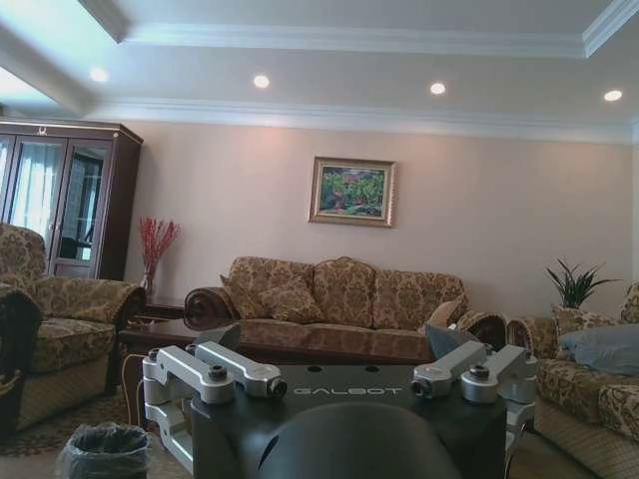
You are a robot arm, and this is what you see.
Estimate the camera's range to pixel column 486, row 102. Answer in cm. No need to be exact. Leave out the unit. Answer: 343
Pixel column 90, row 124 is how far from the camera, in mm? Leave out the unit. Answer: 3455
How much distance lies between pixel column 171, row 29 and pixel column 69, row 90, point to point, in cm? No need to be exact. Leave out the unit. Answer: 157
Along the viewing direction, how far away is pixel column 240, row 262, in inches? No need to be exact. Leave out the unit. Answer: 134
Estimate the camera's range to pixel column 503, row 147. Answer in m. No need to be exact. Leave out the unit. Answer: 3.63
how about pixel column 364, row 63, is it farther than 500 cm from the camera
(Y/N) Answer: N.
